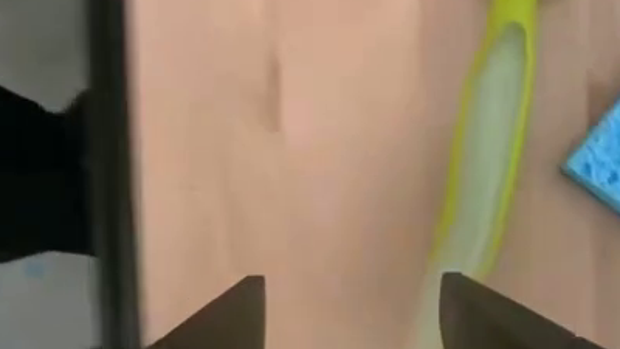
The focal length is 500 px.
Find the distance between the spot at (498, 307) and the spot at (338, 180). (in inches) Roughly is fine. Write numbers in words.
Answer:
three inches
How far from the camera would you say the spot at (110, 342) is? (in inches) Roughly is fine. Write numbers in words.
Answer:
seven inches
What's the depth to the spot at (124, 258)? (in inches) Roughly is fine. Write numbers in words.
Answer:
seven inches
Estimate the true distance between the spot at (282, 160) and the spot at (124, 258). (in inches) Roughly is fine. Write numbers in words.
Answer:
three inches
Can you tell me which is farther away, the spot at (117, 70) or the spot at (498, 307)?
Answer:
the spot at (117, 70)
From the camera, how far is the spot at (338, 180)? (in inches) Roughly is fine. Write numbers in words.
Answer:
six inches
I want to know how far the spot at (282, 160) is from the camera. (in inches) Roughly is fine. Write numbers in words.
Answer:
seven inches
